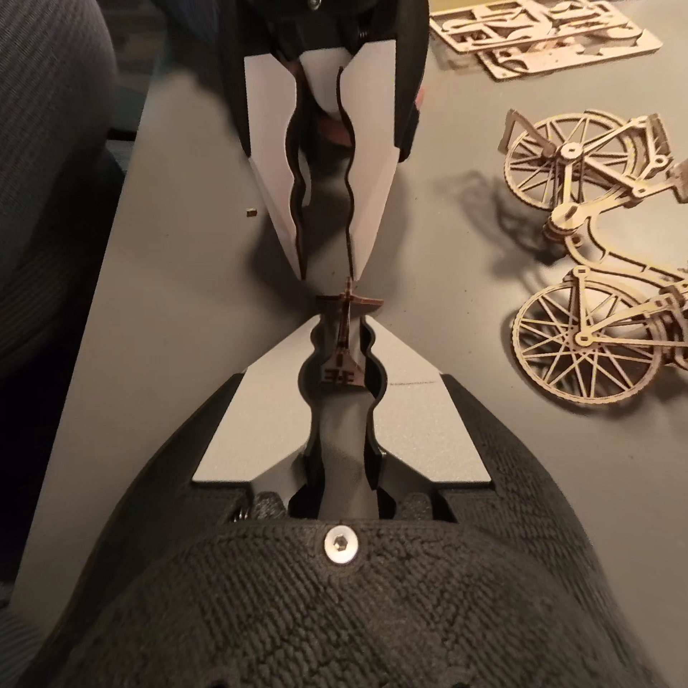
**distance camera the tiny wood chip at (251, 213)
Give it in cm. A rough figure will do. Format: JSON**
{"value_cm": 20}

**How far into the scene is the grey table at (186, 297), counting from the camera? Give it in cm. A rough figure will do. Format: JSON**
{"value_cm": 17}

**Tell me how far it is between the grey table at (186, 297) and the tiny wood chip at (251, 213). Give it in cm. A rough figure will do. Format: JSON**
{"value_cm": 7}

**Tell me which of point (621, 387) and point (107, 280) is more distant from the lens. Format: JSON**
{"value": "point (107, 280)"}

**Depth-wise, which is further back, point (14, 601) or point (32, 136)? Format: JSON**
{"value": "point (32, 136)"}

